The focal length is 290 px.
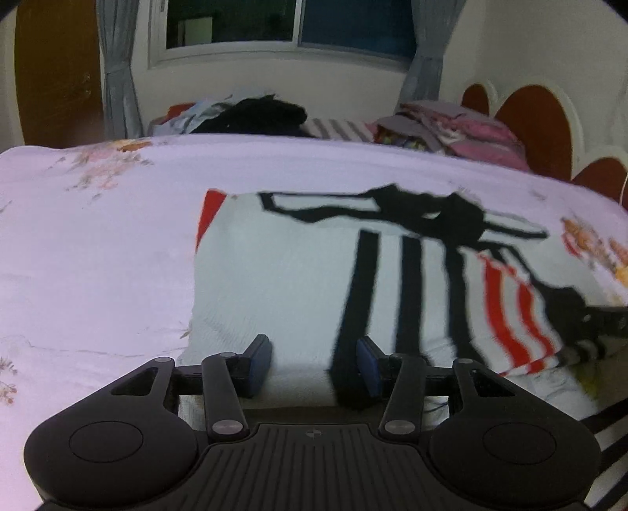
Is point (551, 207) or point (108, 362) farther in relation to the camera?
point (551, 207)

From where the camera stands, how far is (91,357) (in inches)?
5.56

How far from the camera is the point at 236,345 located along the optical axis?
16.2cm

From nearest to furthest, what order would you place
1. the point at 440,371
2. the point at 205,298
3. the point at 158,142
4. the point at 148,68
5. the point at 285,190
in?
the point at 440,371 → the point at 205,298 → the point at 285,190 → the point at 158,142 → the point at 148,68

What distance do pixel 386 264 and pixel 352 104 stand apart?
1724mm

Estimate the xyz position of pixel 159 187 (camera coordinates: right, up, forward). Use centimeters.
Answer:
(-18.2, 9.9, 29.8)

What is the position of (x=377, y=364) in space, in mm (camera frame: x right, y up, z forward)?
(24, -35, 108)

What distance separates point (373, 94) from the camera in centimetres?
156.8

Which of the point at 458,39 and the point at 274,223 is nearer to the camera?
the point at 274,223

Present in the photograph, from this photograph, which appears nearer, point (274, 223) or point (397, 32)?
point (274, 223)

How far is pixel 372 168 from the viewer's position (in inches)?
14.99

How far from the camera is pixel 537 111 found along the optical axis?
96.9 centimetres

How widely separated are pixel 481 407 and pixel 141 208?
12.72 inches

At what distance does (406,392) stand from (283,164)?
33.6cm

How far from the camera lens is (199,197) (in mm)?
288

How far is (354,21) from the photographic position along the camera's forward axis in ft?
4.224

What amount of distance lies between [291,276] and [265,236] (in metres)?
0.046

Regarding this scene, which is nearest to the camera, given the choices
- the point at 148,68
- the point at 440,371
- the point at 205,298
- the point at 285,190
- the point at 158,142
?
the point at 440,371

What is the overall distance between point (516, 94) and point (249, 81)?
4.943 feet

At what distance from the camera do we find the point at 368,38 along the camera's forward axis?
1.370 meters

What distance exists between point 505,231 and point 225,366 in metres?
0.358

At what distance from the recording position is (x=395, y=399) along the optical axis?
0.074 metres

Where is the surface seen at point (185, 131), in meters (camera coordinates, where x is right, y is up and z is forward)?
(-0.501, 0.543, 0.962)
